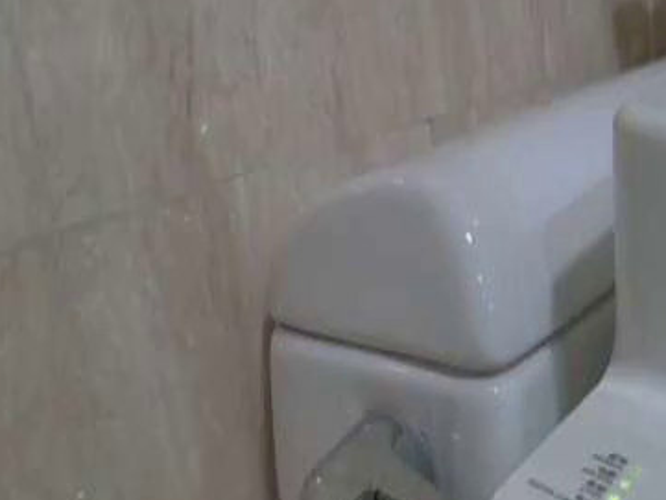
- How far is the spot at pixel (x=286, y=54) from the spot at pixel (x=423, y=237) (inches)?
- roughly 5.1 inches
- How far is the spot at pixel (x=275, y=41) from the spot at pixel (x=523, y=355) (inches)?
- roughly 7.5 inches
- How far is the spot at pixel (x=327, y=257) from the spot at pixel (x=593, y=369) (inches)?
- roughly 5.8 inches
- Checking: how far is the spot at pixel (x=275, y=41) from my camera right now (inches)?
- roughly 13.8 inches
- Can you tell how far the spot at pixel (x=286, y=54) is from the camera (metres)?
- roughly 0.356 metres
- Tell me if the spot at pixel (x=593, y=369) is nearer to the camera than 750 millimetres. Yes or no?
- yes
